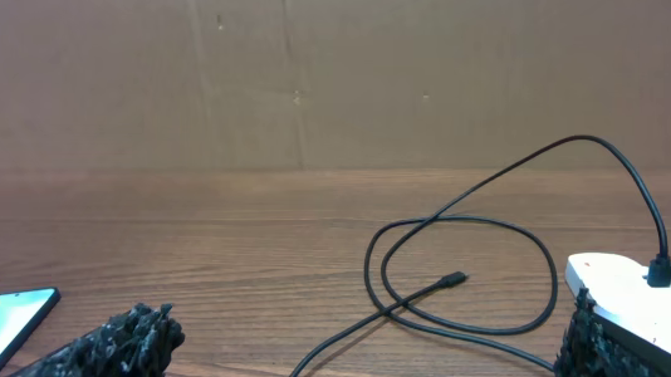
With x increasing to the right across the image, is the x-coordinate of the phone near (9, 314) less than that of the black plug near (662, 267)? -> Yes.
To keep clear of the black plug near (662, 267), which way should the gripper head, right or left, from the camera's view? -> Left.
The phone near (9, 314) should sit in the middle of the final image. Adding canvas is not allowed, only trimming: which side, left or right? -> Right.
